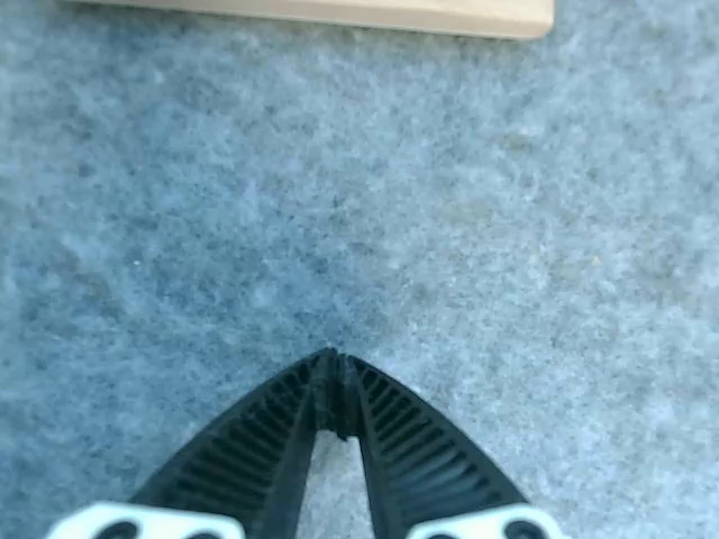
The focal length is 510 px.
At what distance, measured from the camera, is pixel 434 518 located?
7.8 cm

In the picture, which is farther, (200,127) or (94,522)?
(200,127)

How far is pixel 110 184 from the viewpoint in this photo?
0.398ft

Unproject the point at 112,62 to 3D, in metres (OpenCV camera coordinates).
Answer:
(-0.062, -0.050, 0.122)

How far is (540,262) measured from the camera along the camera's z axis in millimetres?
132

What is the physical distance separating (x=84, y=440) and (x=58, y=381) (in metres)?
0.015

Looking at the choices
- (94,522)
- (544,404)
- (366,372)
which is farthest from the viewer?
(544,404)

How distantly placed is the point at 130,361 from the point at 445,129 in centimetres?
9.6

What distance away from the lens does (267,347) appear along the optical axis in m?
0.124

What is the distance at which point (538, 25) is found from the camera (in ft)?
0.416

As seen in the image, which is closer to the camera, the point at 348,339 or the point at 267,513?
the point at 267,513

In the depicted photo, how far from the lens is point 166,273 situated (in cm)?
12.2

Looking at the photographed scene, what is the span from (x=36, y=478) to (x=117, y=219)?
64 millimetres

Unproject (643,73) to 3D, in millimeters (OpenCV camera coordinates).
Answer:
(73, -53, 136)

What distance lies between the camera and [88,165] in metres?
0.121

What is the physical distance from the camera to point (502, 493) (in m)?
0.081

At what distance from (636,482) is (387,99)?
120mm

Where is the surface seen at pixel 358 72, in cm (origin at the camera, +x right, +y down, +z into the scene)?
(-0.3, -5.0, 12.8)

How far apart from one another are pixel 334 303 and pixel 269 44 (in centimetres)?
6.6

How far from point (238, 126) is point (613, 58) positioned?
100 millimetres

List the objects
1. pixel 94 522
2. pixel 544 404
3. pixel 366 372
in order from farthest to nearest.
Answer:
pixel 544 404
pixel 366 372
pixel 94 522

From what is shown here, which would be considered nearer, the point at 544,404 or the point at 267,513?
the point at 267,513

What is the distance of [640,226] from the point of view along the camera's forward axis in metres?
0.135
